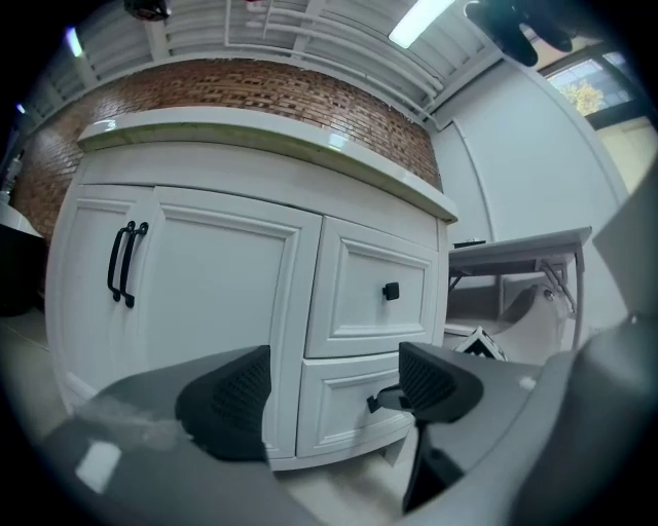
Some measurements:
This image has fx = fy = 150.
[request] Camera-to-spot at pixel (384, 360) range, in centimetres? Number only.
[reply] 24.9
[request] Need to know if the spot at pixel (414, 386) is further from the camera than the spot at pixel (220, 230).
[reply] nope
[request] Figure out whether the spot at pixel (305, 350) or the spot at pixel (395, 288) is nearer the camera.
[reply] spot at pixel (305, 350)
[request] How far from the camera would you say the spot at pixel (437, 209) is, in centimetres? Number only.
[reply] 32.1
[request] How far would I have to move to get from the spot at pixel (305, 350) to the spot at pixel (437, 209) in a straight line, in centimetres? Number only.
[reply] 41.0
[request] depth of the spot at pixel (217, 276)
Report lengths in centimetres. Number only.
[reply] 18.4
